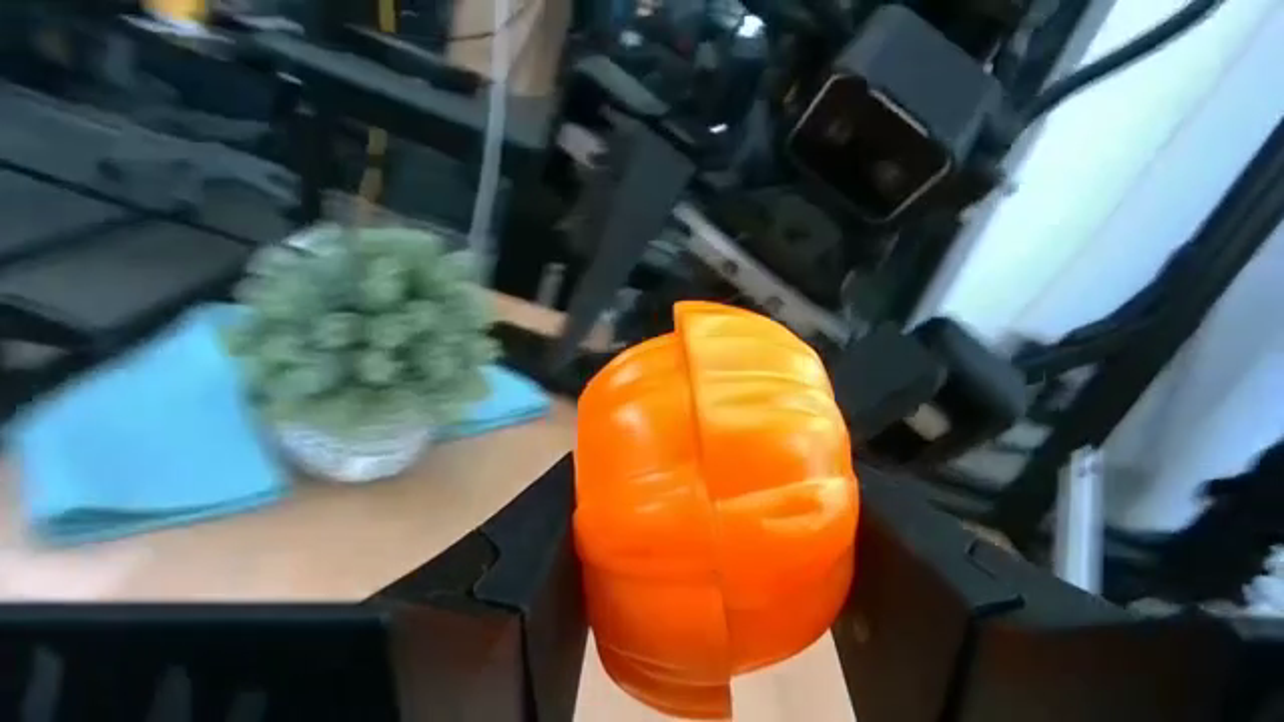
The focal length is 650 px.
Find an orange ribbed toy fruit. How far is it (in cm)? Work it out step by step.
Position in the image: (715, 478)
Endpoints: (576, 510), (857, 510)
Size in the image = 857 - 576 = 281 px
Physical size ~ 3.5 cm
Depth = focal length * physical size / size in the image = 650 * 3.5 / 281 = 8.1 cm
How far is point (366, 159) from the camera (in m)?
2.133
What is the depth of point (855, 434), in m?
0.228
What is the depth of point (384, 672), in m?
0.036
